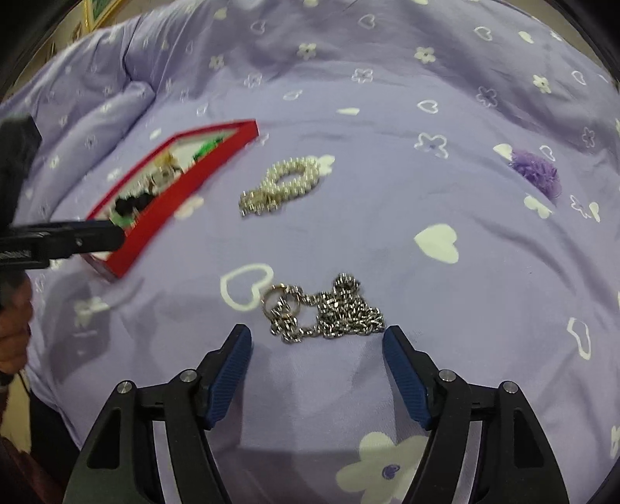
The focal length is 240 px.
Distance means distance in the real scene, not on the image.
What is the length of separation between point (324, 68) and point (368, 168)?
34.5 centimetres

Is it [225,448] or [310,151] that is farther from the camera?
[310,151]

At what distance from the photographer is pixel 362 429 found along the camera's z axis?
8.9 centimetres

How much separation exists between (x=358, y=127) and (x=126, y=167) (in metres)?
0.483

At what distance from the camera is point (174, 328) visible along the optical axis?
5.17 inches

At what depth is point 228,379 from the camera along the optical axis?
0.084 meters

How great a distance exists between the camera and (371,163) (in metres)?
0.225

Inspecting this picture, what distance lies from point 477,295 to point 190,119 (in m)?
0.617

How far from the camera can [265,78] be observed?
1.326 ft

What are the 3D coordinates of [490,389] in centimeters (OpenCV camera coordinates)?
(6.8, 4.8, 6.4)

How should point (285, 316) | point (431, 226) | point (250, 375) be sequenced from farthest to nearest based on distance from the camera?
point (431, 226) > point (285, 316) > point (250, 375)

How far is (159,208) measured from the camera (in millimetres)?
205

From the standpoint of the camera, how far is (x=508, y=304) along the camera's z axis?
117 mm

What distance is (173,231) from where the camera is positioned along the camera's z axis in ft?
0.671

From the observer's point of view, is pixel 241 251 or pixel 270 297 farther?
pixel 241 251

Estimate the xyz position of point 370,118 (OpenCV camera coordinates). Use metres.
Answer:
(0.078, -0.207, 0.283)

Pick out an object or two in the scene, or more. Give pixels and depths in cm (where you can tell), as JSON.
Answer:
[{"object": "purple scrunchie", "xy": [537, 173]}, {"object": "red box", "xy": [171, 194], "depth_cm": 21.5}, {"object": "purple bedspread", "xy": [388, 217], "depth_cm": 18.0}, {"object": "silver chain", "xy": [326, 310]}, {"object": "pearl bracelet", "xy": [285, 184]}]
